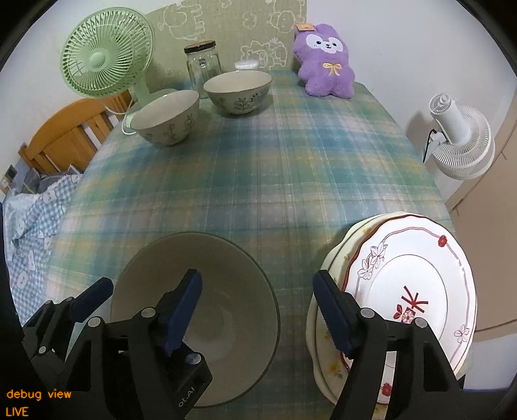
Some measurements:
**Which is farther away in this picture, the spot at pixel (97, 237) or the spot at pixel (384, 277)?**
The spot at pixel (97, 237)

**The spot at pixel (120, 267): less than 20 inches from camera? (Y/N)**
Y

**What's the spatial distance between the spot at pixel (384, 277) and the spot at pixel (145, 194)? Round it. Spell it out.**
Twelve inches

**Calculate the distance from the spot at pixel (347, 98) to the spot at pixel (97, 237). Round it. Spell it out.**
Twenty-two inches

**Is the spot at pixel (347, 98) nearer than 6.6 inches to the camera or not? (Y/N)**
N

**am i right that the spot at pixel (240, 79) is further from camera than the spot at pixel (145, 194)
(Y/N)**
Y

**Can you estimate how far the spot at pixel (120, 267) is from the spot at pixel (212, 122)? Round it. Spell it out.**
Eleven inches

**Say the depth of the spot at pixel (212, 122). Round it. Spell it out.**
Thirteen inches

